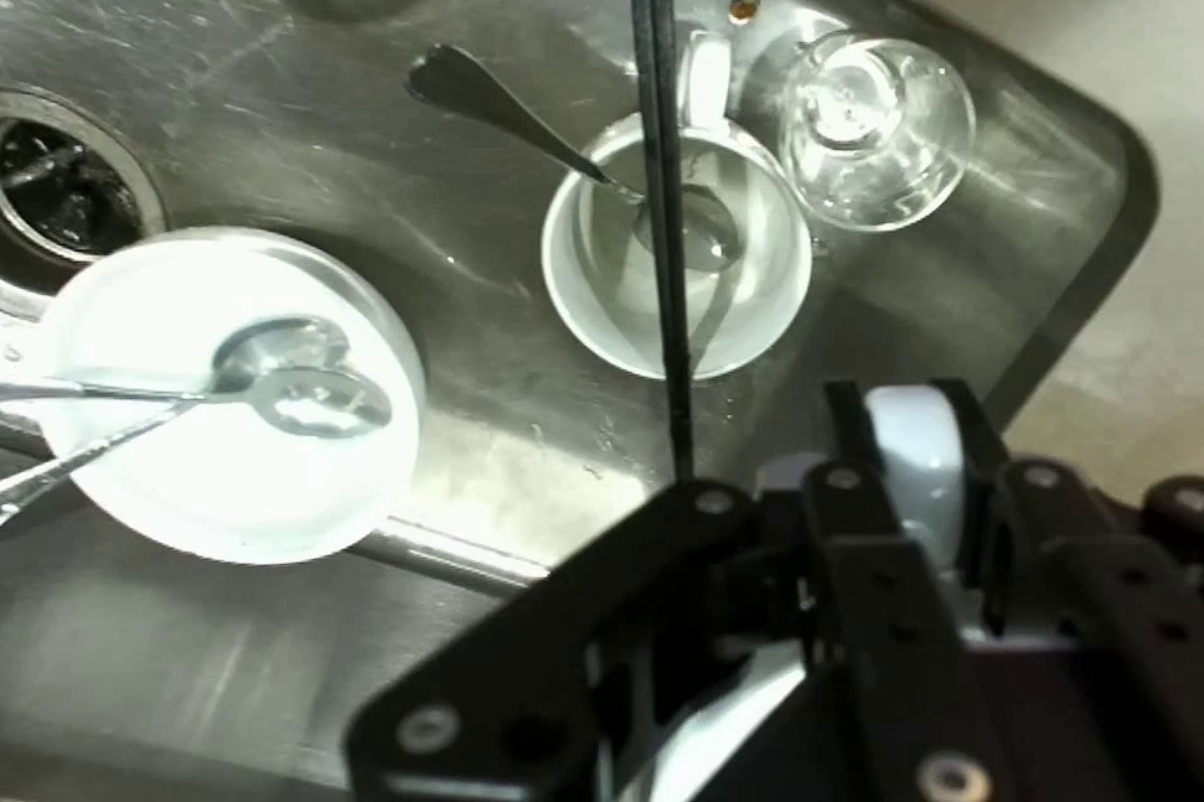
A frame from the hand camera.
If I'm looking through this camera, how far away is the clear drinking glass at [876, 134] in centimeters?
42.7 centimetres
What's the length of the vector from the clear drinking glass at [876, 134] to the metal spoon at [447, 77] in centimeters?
21.2 centimetres
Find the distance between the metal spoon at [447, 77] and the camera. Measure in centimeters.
28.6 centimetres
